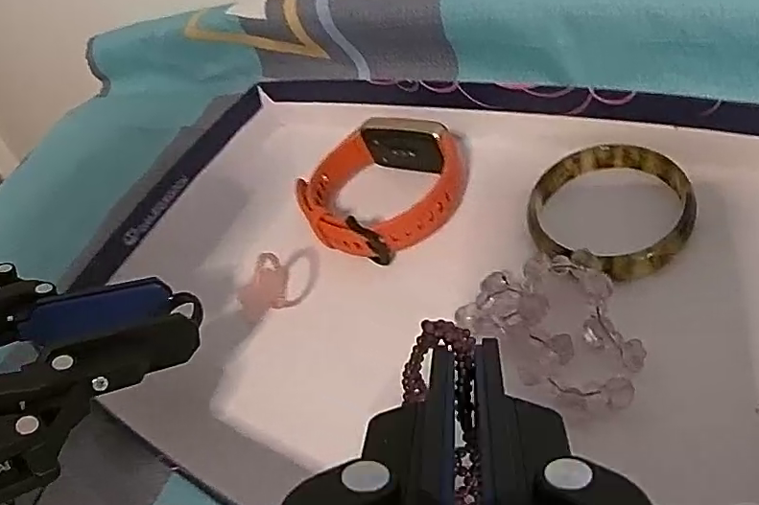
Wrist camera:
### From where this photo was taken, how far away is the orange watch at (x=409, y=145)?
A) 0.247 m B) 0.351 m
A)

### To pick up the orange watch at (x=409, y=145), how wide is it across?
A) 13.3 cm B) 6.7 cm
B)

